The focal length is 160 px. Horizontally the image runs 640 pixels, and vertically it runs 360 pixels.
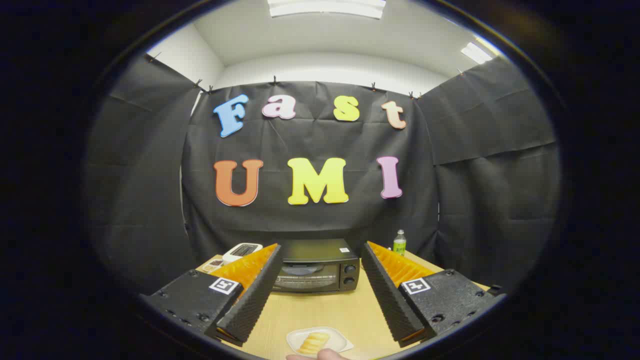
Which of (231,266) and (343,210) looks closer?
(231,266)

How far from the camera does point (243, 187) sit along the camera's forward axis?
82.9cm

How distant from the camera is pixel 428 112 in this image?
1.051 m

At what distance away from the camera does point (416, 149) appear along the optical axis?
1040 millimetres

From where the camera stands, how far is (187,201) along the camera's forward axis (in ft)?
2.345

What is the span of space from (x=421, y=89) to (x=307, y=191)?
1.800m

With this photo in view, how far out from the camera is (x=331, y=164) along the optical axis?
0.965 meters

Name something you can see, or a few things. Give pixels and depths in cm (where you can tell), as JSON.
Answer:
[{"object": "small white plate", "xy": [340, 343]}, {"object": "green-labelled bottle", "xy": [399, 243], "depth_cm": 63.5}, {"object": "black toaster oven", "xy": [316, 267], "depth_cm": 43.1}, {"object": "small dark packet", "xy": [214, 263], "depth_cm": 55.4}]

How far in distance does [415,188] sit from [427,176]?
0.158 m

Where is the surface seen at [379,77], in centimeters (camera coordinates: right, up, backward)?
(56.7, 123.2, -123.5)

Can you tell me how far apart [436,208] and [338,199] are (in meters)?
0.759

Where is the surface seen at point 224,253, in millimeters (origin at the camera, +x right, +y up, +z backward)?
(-610, -496, -739)

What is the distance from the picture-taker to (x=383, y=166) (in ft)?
3.230

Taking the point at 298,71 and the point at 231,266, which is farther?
the point at 298,71

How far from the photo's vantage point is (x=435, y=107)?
0.973 meters

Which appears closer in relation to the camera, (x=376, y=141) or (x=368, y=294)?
(x=368, y=294)

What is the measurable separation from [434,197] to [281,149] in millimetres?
1125

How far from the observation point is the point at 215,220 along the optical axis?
0.751 metres
